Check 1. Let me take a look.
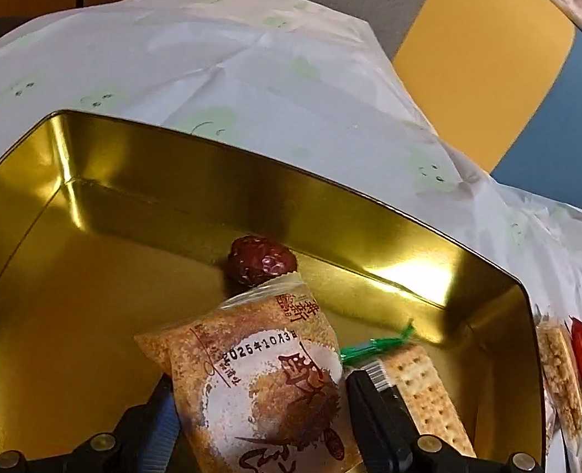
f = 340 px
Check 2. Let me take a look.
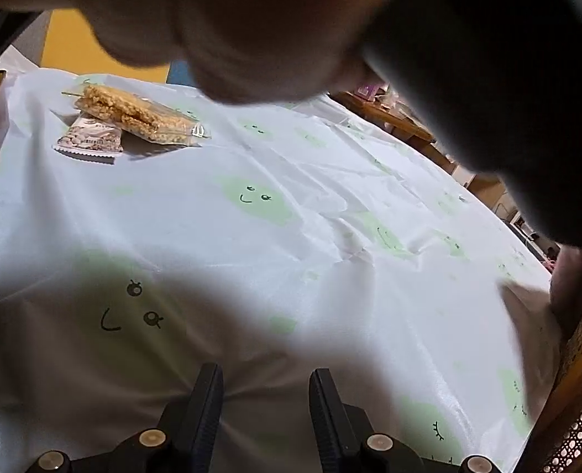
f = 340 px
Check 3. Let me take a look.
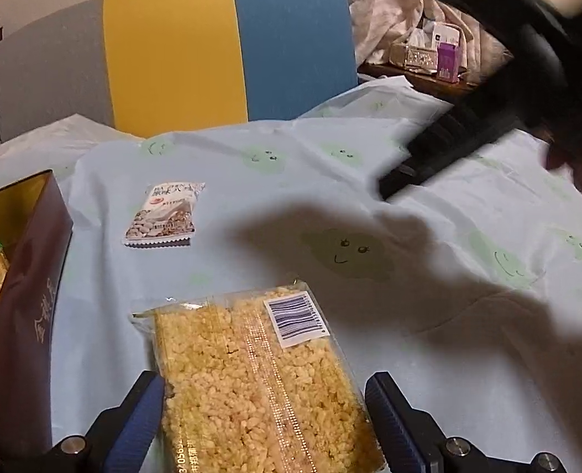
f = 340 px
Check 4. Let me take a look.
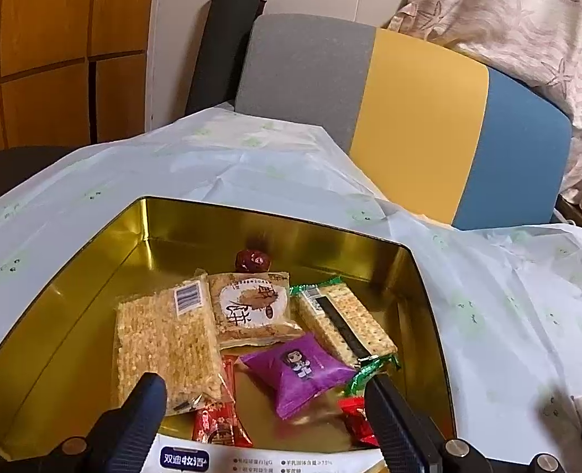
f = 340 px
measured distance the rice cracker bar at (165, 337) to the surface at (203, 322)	0.03 meters
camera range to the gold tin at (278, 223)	0.33 meters
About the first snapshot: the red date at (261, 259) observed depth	0.15 meters
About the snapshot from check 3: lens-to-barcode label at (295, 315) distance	0.13 meters
